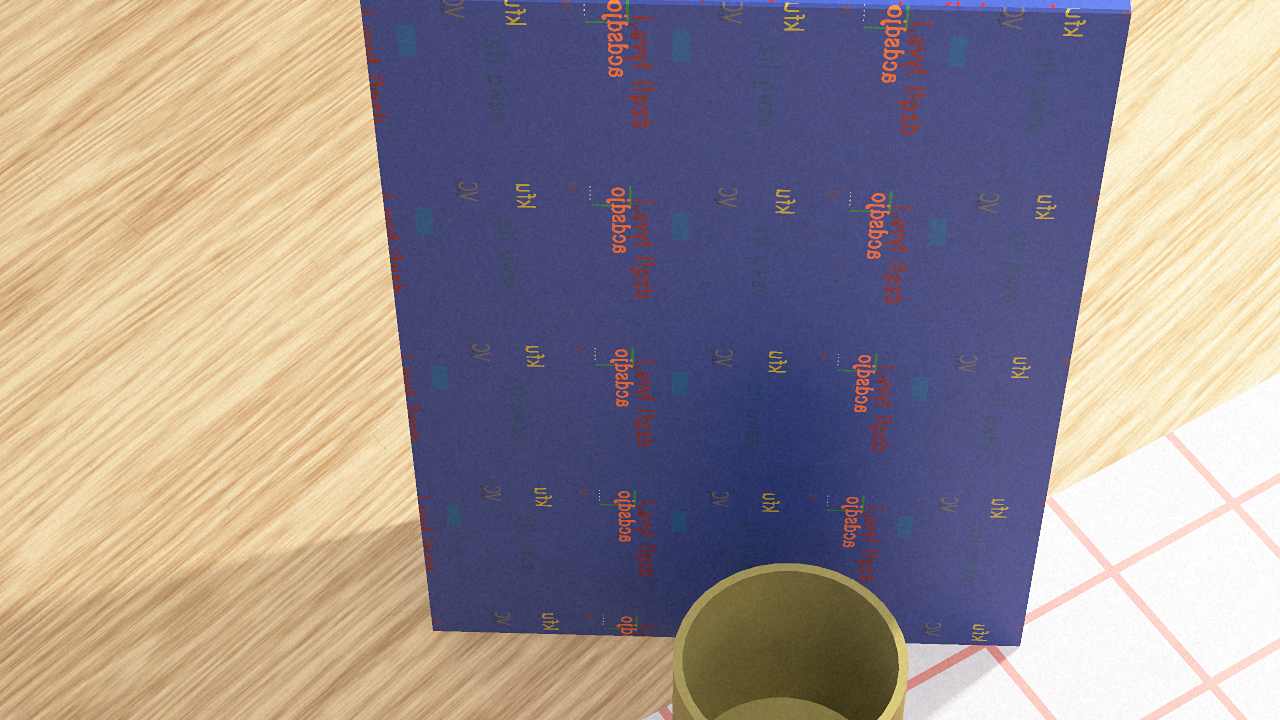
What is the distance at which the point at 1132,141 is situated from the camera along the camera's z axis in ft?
3.733

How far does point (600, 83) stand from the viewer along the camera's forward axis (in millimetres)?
781

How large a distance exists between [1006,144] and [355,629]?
323 millimetres

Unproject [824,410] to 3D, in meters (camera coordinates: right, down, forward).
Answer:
(0.056, 0.015, 0.891)

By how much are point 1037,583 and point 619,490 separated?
6.63 inches

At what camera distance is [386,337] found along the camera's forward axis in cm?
108.0

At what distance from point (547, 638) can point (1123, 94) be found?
33.7 cm

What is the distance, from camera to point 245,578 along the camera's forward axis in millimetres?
1014

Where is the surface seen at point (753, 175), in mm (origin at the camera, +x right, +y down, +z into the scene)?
(31, -51, 807)

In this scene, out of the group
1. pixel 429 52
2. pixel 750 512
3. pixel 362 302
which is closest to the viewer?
pixel 429 52

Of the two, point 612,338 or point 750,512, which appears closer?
point 612,338

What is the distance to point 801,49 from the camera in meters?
0.768

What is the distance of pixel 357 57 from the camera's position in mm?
1169

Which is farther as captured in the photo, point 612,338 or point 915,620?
point 915,620

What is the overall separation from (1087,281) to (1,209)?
1.361 feet

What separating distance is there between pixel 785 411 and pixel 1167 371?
0.230 metres

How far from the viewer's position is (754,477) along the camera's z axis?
0.919 metres

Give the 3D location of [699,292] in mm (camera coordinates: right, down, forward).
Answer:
(17, -20, 848)

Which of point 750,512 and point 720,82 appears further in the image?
point 750,512

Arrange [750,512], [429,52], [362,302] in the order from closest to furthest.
[429,52]
[750,512]
[362,302]

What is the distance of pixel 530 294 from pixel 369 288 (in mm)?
253

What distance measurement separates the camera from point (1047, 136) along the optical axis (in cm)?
79.1

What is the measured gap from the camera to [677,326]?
2.825 feet
